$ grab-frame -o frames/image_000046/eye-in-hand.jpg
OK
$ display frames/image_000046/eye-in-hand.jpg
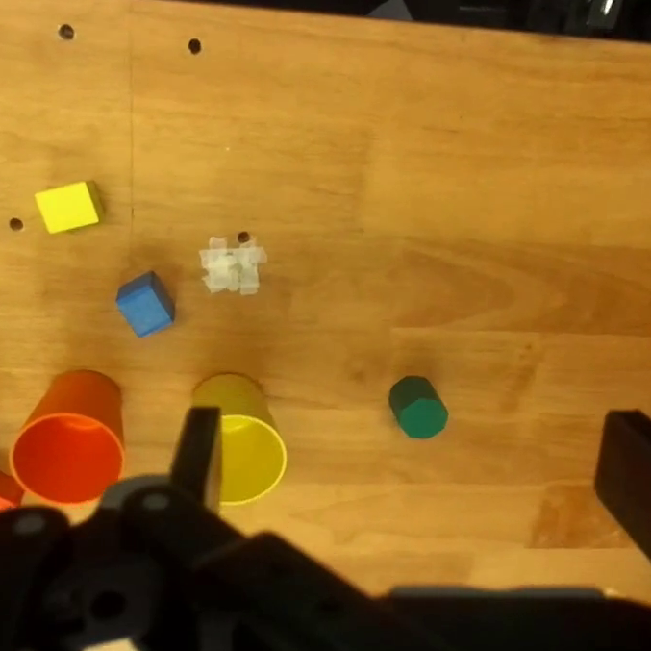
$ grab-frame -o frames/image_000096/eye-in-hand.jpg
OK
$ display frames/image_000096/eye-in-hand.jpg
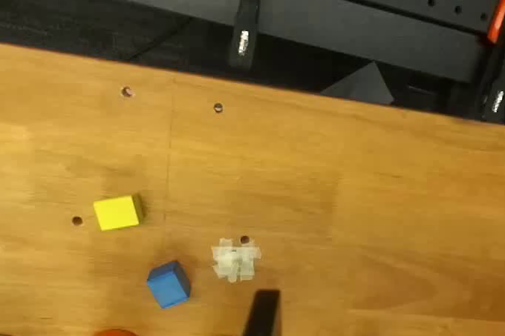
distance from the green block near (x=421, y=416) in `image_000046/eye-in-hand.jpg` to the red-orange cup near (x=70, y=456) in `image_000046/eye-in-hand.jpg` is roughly 27.1 centimeters
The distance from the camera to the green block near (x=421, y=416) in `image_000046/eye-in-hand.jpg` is 54.7 centimeters.
